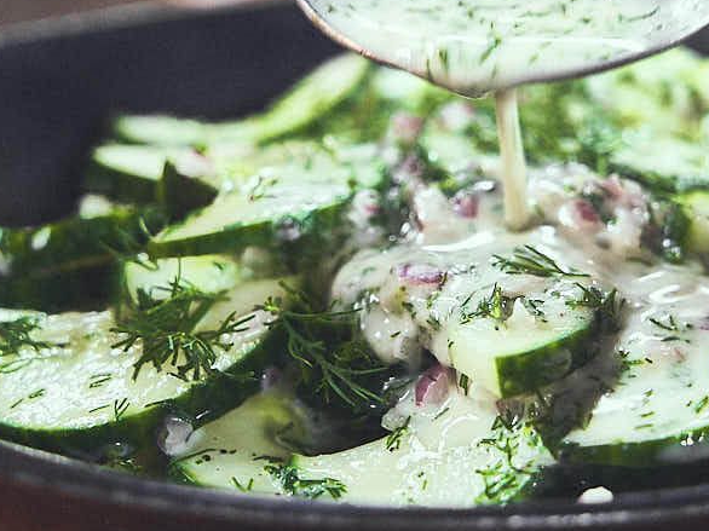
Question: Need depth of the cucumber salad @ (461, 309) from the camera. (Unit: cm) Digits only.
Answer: 34

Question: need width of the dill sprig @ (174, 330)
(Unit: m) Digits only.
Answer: 0.02

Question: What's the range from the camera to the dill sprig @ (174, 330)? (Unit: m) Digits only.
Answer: 0.36

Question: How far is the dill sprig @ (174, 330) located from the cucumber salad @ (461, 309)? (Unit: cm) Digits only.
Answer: 5

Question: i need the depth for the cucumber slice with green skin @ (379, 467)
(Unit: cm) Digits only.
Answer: 33

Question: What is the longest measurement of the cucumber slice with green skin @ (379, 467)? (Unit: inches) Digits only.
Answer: 2

